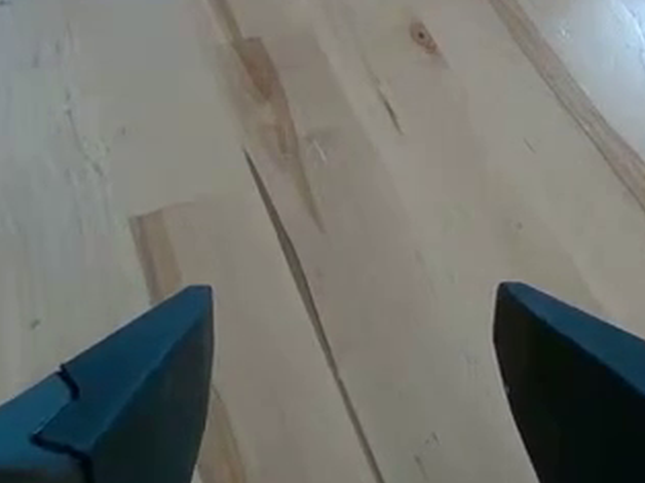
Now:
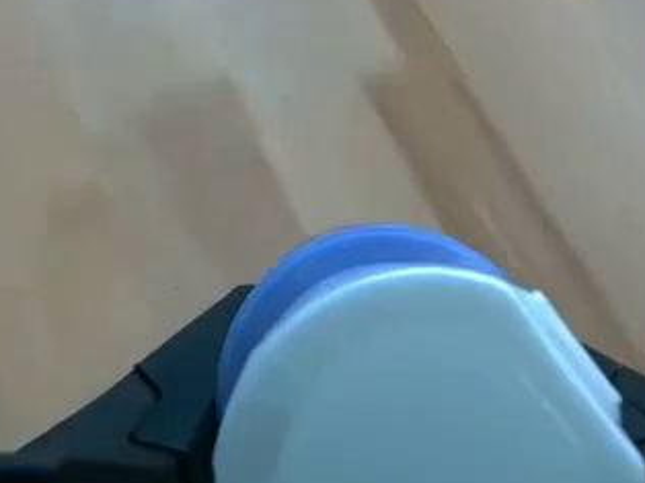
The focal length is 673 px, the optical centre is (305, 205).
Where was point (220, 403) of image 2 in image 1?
on the gripper
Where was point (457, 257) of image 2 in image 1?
moved
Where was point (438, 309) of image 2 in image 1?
moved
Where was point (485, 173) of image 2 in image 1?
out of view
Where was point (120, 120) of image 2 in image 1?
out of view
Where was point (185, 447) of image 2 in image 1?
on the gripper
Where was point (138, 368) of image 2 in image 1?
on the gripper
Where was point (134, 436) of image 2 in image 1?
on the gripper
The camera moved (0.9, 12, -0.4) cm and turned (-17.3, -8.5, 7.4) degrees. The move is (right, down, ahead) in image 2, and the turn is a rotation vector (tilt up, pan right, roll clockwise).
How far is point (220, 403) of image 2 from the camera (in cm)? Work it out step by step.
Same point in image 1: it moves with the camera, so can't triangulate
Estimated depth ~ 6.9 cm
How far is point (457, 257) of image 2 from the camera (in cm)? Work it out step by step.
Same point in image 1: it moved, so can't triangulate
Estimated depth ~ 7.4 cm
